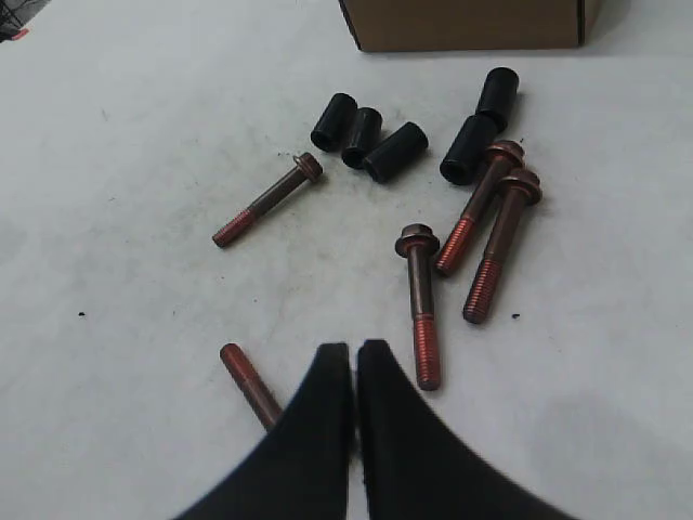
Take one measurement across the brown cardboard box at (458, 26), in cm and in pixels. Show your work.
Real size ≈ 14.8 cm
Opposite edges: (350, 26), (590, 26)
Size in pixels = 590 - 350 = 240 px
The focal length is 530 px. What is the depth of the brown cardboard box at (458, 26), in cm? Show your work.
Distance = focal length · real size / size in pixels = 530 · 14.8 / 240 = 32.7 cm
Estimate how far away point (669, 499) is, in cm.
16.4
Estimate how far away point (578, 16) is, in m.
0.29
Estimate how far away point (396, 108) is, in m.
0.33
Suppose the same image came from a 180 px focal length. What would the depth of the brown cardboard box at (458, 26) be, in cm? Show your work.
Distance = focal length · real size / size in pixels = 180 · 14.8 / 240 = 11.1 cm
